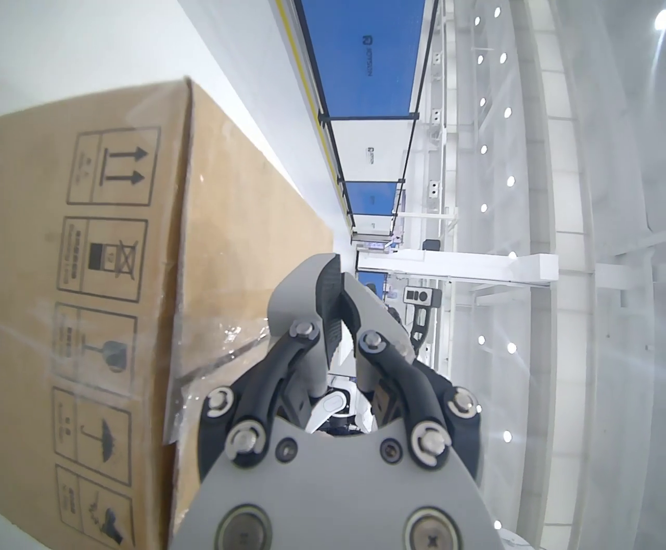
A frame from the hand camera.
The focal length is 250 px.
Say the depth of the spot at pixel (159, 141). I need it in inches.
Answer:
The spot at pixel (159, 141) sits about 3.8 in away.
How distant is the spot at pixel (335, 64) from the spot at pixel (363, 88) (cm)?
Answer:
About 37.0 cm apart.
